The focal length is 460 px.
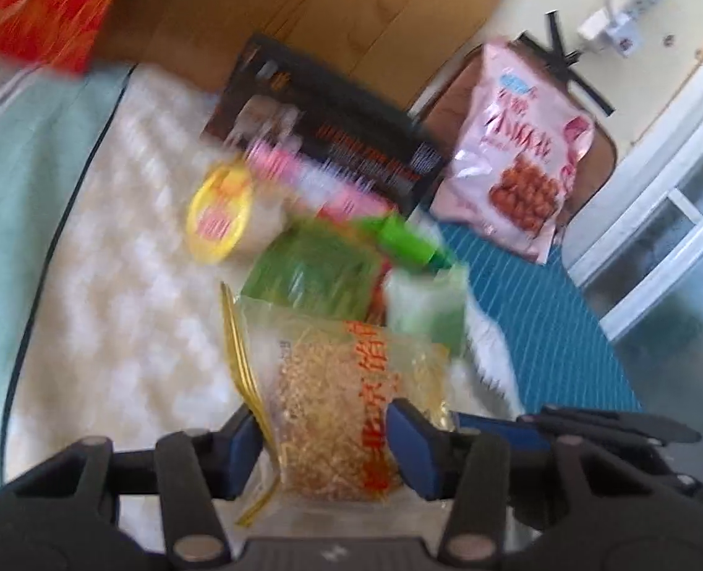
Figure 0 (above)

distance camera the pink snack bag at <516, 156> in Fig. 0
Approx. 50.0 centimeters
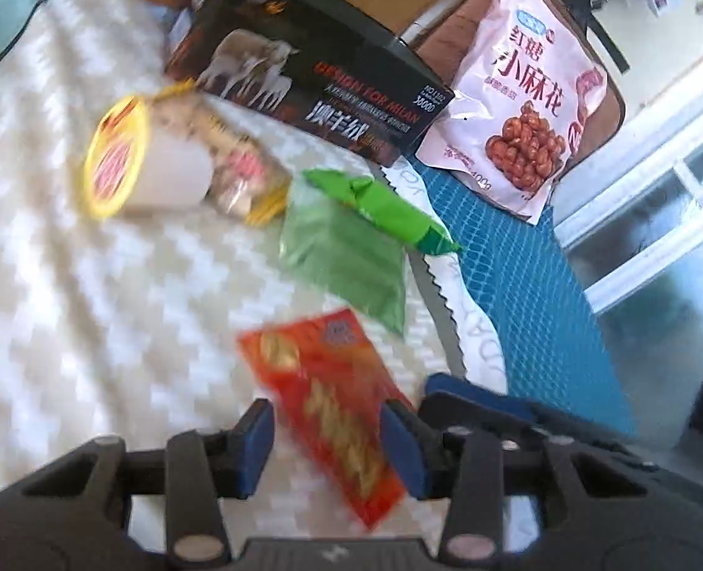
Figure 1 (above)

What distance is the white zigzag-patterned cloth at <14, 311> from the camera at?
Approx. 11.7 centimeters
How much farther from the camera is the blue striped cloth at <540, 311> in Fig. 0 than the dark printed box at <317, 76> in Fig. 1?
19.5 centimeters
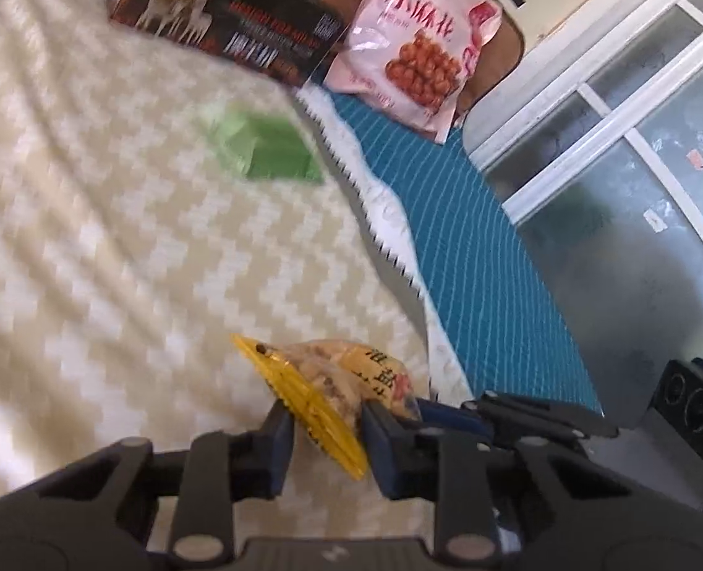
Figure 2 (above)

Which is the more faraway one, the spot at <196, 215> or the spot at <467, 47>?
The spot at <467, 47>
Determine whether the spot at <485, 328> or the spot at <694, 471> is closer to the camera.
The spot at <694, 471>
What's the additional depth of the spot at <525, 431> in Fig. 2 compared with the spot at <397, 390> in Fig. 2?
Approx. 4.4 centimeters
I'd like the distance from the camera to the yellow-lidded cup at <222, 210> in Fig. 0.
Approx. 23.9 centimeters
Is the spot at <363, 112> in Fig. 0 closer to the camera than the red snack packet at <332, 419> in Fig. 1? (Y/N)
N
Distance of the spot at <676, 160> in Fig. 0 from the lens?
Approx. 63.3 centimeters
